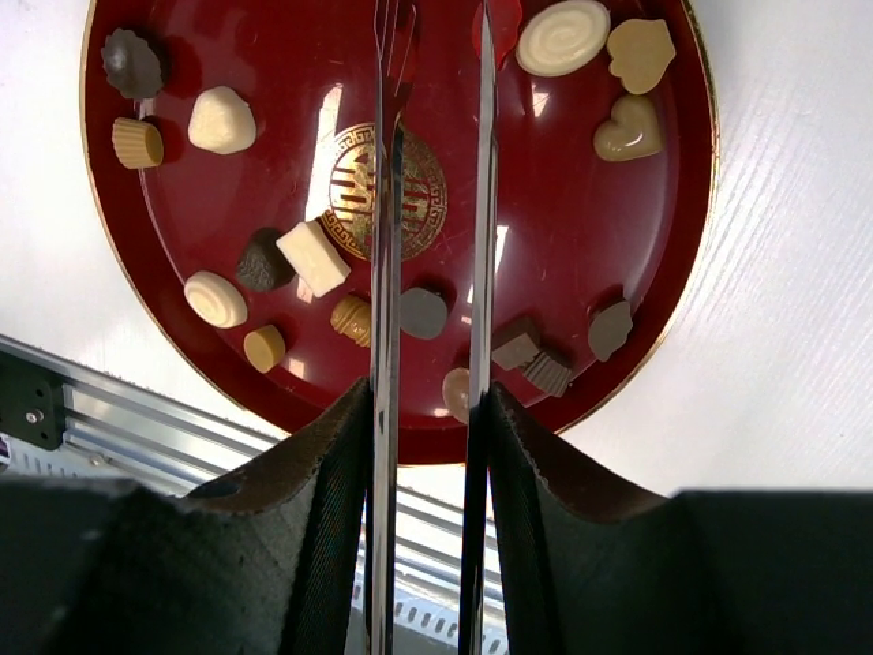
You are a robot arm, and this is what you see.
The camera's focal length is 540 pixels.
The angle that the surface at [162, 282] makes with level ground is 68 degrees.
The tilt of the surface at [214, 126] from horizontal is 9 degrees.
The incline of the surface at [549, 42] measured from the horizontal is 8 degrees.
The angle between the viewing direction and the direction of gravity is 28 degrees.
